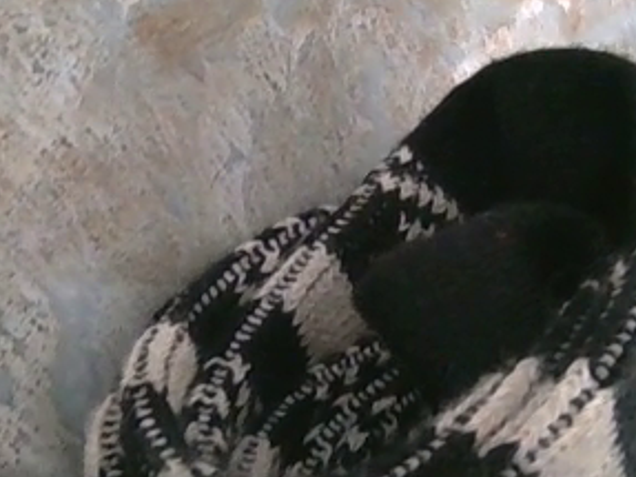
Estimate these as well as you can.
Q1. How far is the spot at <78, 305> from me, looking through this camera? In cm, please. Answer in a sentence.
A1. The camera is separated from the spot at <78, 305> by 9 cm.

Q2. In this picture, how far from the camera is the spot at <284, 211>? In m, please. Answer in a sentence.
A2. The spot at <284, 211> has a depth from the camera of 0.11 m.

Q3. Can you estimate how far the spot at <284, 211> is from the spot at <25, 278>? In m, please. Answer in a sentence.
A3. Going straight from the spot at <25, 278> to the spot at <284, 211> covers 0.03 m.

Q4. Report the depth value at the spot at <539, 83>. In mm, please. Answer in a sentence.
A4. Relative to the camera, the spot at <539, 83> sits at a depth of 90 mm.

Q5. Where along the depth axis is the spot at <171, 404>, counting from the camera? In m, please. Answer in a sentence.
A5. Measured from the camera, the spot at <171, 404> is 0.08 m away.

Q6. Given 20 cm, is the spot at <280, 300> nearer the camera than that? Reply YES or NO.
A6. YES

